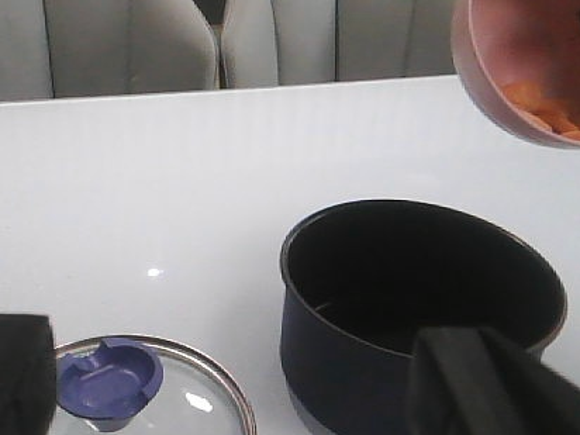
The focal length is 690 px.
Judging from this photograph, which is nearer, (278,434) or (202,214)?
(278,434)

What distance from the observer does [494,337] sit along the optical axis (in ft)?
0.332

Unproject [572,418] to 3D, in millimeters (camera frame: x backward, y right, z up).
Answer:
(-81, 31, -22)

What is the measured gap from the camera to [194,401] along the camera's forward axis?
1.467 feet

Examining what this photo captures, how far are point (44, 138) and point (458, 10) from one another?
0.519 m

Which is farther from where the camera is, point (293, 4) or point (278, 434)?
point (293, 4)

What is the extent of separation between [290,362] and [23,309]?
212 mm

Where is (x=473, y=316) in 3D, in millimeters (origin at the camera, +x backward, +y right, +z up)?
(-511, 131, -70)

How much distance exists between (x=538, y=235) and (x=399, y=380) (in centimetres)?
33.8

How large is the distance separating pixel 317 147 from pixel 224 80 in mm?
359

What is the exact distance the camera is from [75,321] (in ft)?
1.658

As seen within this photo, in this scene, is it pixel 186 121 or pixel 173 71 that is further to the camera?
pixel 173 71

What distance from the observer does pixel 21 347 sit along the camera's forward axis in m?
0.093

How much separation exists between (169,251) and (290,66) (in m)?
0.682

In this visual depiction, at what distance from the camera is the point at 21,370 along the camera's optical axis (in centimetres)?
8.8

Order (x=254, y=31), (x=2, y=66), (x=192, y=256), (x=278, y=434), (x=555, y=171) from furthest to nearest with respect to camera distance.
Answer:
1. (x=254, y=31)
2. (x=2, y=66)
3. (x=555, y=171)
4. (x=192, y=256)
5. (x=278, y=434)

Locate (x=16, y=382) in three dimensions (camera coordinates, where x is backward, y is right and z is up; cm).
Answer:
(-8.6, -3.5, -2.1)

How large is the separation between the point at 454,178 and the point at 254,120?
0.816 ft

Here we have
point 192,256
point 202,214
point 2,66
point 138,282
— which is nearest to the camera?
point 138,282

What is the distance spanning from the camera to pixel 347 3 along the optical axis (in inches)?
48.17

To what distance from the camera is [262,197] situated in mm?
686

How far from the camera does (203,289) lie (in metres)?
0.550

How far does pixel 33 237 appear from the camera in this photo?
0.593 metres
